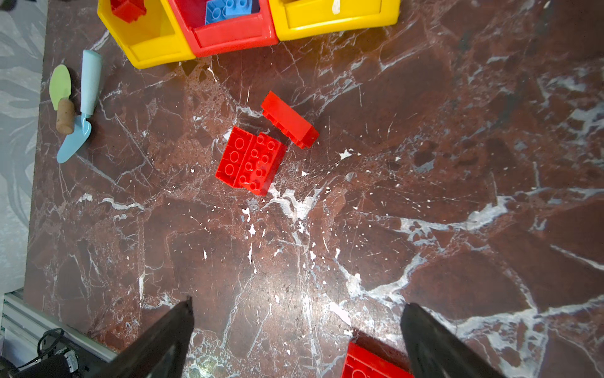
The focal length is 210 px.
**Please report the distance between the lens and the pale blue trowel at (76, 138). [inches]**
Approximately 15.6in.

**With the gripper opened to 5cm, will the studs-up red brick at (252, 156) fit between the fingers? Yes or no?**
No

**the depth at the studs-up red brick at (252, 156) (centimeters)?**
Depth: 24.5cm.

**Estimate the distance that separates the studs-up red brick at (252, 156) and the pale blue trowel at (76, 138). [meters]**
About 0.392m, straight-line.

